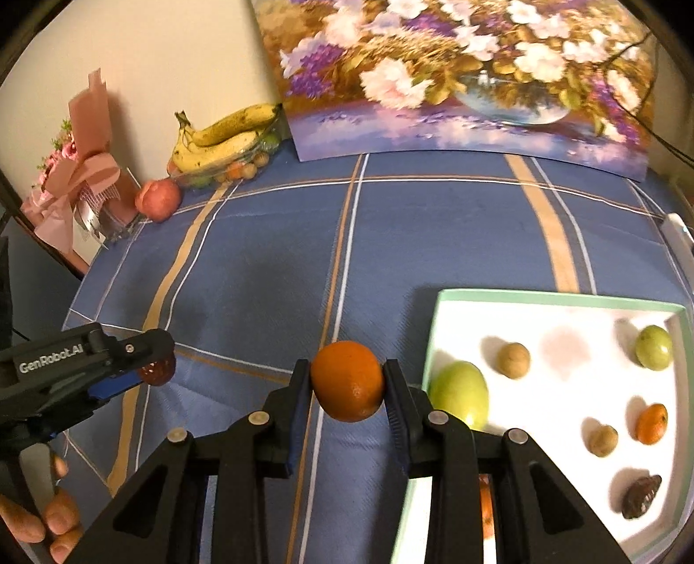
In the depth comparison of the surface at (x=345, y=132) and the surface at (x=545, y=230), the closer one is the surface at (x=545, y=230).
The real-world distance between the surface at (x=178, y=211) and the surface at (x=345, y=132) is approximately 30.9 centimeters.
In terms of distance to the camera, between the surface at (x=178, y=211) and the surface at (x=458, y=333) the larger belongs to the surface at (x=178, y=211).
